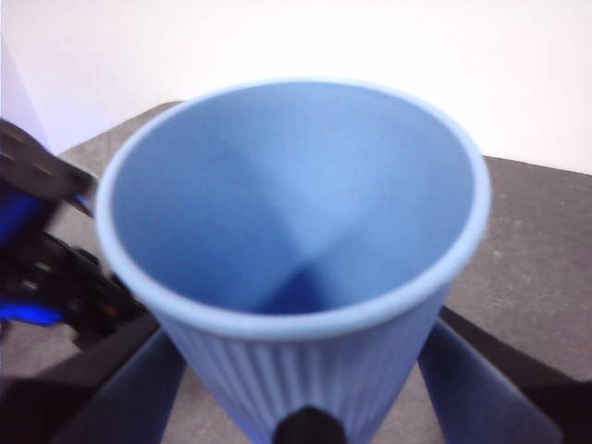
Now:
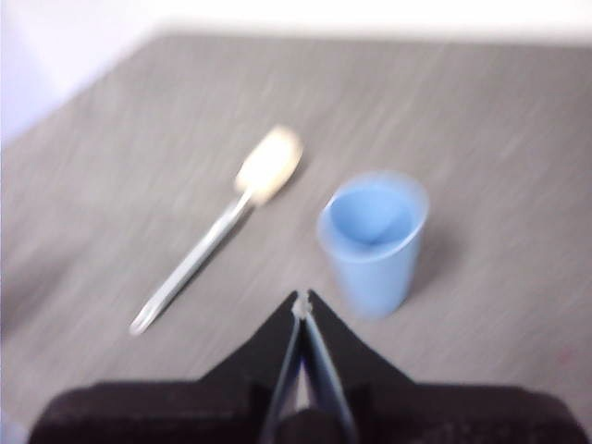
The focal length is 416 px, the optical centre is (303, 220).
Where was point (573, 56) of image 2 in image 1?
[552, 180]
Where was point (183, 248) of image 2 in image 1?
hidden
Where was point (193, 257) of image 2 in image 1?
hidden
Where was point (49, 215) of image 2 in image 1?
hidden
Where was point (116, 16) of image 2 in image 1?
[133, 80]
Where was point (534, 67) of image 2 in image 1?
[518, 185]
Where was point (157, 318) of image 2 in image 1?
hidden
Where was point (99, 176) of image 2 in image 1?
hidden
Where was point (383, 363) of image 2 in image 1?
on the gripper
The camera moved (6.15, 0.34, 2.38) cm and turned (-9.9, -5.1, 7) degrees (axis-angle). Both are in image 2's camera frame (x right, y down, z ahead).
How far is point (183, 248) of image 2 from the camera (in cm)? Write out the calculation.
Match in image 1: hidden, so can't triangulate
Estimated depth: about 50.5 cm
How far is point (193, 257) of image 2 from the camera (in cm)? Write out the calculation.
Match in image 1: hidden, so can't triangulate
Estimated depth: about 47.3 cm
